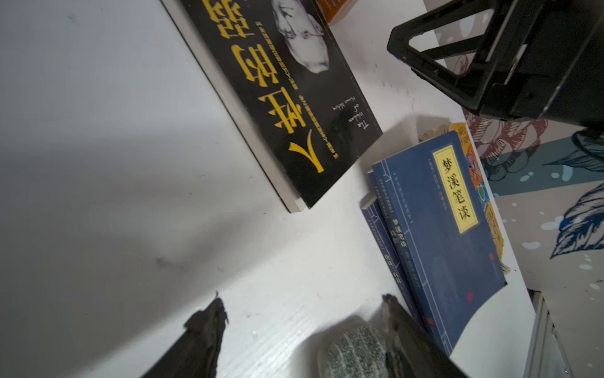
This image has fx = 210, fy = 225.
Prompt: If someone said the black book seen at 265,49 is to the right of the blue book seen at 439,226 in this photo, would they be wrong?
Response: yes

Prompt: Explaining to a person looking back at the camera: is the black book seen at 265,49 on their right or left relative to the blue book seen at 439,226?
Response: right

Prompt: Which of the blue book seen at 439,226 or the black book seen at 265,49 leaves more empty space between itself and the bottom of the image?
Response: the black book

